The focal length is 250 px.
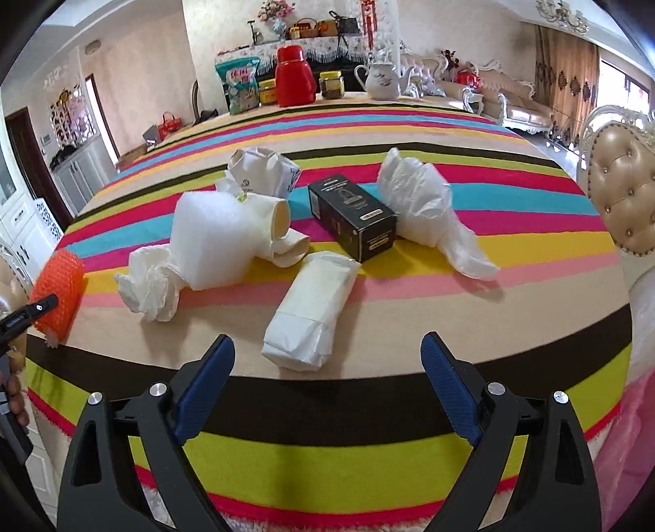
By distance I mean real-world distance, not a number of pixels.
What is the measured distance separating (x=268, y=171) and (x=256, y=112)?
0.704 m

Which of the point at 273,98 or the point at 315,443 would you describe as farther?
the point at 273,98

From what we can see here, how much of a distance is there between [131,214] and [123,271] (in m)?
0.179

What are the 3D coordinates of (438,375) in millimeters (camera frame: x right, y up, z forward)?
(45, -44, 91)

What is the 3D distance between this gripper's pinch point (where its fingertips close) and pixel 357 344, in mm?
42

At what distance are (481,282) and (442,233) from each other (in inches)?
2.16

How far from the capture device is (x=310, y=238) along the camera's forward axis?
24.1cm

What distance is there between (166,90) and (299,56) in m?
3.668

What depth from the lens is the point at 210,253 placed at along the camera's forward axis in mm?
163

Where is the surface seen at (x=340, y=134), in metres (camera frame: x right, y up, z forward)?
(0.021, 0.273, 0.455)

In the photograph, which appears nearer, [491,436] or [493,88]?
[491,436]

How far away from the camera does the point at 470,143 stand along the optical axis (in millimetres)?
413

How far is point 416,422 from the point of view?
0.405 feet

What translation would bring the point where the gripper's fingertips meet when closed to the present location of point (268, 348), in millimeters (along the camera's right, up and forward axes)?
(-38, -10, 14)

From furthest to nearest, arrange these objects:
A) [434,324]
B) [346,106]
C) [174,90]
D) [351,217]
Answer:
[174,90] > [346,106] > [351,217] > [434,324]

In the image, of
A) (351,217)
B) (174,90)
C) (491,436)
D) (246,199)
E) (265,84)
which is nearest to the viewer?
(491,436)

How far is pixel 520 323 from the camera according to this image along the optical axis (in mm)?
156

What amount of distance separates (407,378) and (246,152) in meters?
0.241

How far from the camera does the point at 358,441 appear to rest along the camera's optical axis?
0.121 meters

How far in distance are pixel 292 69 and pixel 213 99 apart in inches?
83.92

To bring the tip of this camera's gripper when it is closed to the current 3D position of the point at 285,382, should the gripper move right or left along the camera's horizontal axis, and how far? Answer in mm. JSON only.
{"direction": "left", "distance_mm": 30}

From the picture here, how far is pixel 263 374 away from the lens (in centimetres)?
15.5

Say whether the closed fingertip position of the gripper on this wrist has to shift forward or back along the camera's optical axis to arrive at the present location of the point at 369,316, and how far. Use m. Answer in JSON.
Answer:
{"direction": "forward", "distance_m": 0.049}

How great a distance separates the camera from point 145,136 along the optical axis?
9.341 feet

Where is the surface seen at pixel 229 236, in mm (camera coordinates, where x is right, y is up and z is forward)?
(-71, 24, 168)

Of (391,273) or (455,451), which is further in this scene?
(391,273)

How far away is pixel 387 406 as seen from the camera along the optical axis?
0.133 metres
